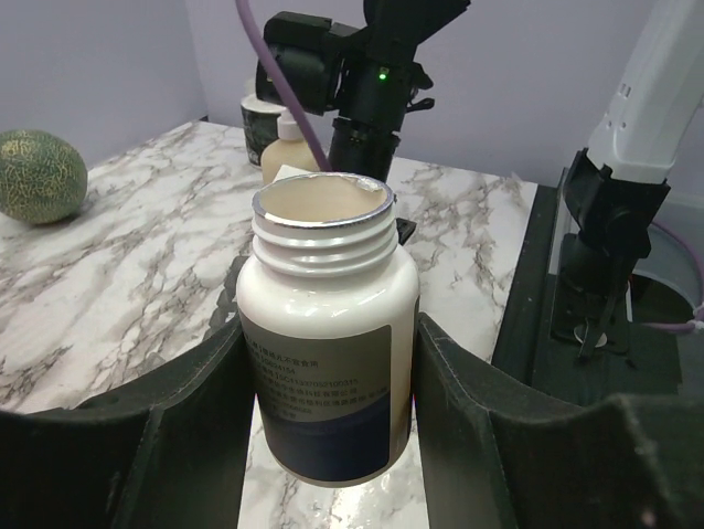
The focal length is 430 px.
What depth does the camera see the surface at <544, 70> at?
That's 64.5 centimetres.
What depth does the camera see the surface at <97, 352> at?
That's 41.2 centimetres.
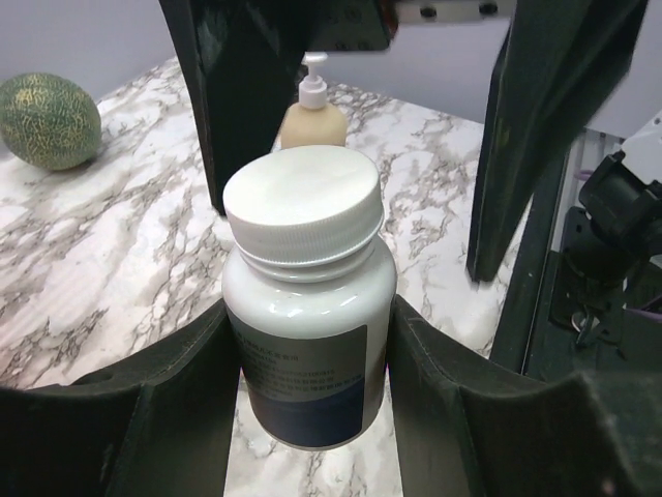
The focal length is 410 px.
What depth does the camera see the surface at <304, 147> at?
That's 11.0 centimetres.
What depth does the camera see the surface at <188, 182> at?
That's 55.7 centimetres.
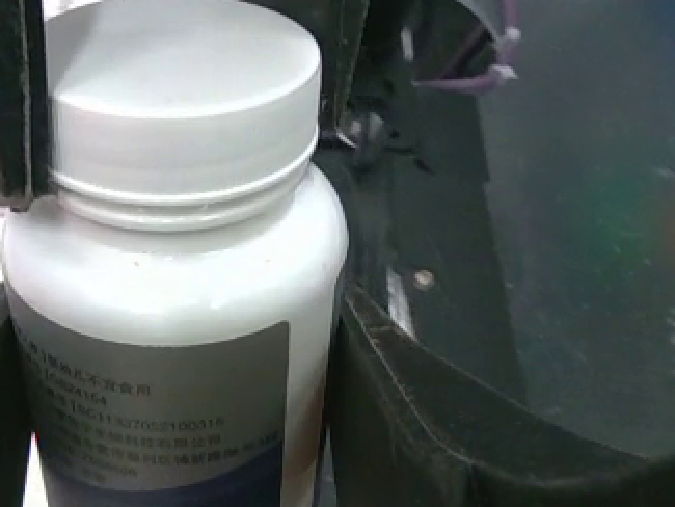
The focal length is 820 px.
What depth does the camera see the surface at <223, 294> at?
That's 9.7 centimetres.
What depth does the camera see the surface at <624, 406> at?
That's 44.1 centimetres.
